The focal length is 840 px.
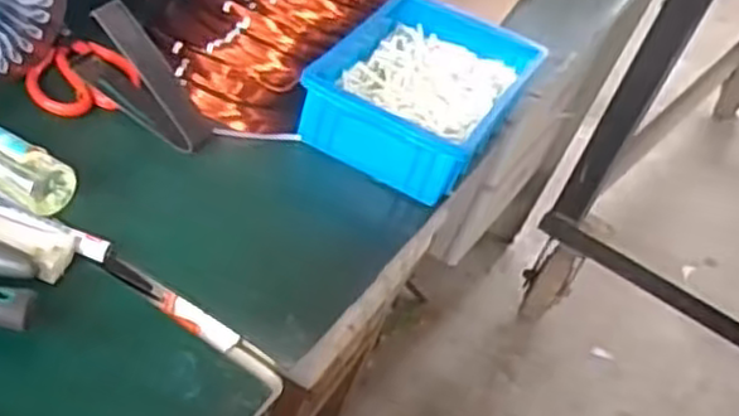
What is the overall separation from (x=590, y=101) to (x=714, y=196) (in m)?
0.529

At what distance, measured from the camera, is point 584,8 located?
1.277 meters

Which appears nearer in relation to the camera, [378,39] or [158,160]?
[158,160]

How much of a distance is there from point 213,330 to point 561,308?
1.218 meters

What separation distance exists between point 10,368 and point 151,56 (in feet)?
0.924

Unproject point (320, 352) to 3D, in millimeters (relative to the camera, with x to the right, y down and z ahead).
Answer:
(-53, 154, 903)

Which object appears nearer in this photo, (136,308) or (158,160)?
(136,308)

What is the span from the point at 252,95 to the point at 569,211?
0.925 m

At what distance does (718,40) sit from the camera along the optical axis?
2.780 meters

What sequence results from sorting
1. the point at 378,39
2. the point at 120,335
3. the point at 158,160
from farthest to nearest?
the point at 378,39
the point at 158,160
the point at 120,335

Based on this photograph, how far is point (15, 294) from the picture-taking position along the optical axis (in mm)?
480

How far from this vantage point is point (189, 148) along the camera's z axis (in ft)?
2.176

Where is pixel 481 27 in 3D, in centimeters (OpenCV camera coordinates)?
(9.0, -15.6, 82.0)

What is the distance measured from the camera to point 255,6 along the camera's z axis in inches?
30.43

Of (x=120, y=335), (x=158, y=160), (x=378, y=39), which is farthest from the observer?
(x=378, y=39)

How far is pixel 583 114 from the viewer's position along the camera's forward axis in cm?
164.8

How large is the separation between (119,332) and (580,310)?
4.223 feet

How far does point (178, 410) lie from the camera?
0.490m

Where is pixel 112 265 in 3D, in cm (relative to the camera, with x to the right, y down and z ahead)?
(-17.6, 3.8, 55.9)

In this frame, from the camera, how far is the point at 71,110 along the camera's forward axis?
0.663m

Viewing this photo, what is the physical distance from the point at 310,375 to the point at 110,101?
0.375 metres

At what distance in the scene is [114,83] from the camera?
2.266 ft
